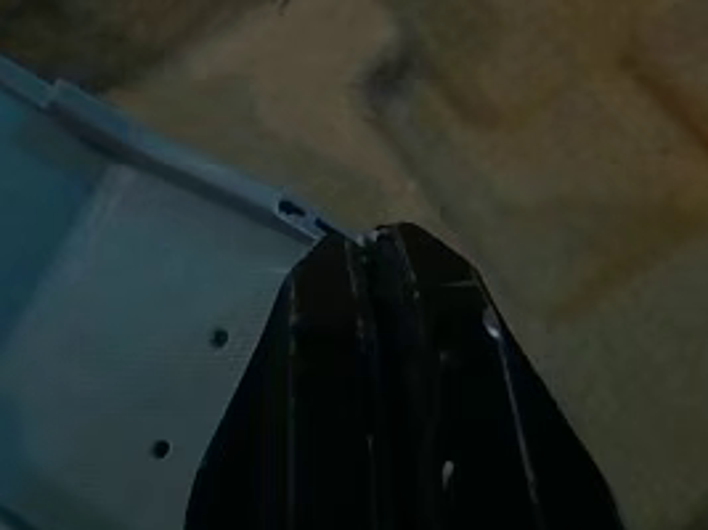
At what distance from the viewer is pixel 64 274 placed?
124mm

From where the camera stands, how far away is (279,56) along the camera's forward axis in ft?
0.44

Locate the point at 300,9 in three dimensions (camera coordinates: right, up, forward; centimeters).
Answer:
(-0.7, 3.3, 13.5)

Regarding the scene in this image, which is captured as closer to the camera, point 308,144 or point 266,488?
point 266,488

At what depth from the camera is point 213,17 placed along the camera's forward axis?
135 millimetres

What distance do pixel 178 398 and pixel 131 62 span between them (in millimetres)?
44

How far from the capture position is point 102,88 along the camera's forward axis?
136 mm

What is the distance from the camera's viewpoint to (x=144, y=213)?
0.409 feet

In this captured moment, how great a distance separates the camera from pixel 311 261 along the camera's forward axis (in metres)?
0.10

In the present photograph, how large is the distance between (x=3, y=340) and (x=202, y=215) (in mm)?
27

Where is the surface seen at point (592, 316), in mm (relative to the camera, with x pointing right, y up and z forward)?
(25, -5, 115)

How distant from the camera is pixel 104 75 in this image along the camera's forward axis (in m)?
0.14

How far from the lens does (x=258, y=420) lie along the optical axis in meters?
0.08

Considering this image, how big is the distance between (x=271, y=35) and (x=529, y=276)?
4.4 centimetres

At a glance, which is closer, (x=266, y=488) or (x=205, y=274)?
(x=266, y=488)

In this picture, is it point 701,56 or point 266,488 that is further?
point 701,56

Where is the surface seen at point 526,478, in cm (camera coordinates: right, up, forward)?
(1.2, -1.4, 7.6)

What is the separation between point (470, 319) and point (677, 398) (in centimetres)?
3.2

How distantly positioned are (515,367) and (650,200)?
46 millimetres

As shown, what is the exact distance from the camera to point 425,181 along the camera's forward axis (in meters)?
0.12

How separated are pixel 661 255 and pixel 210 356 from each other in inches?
1.92
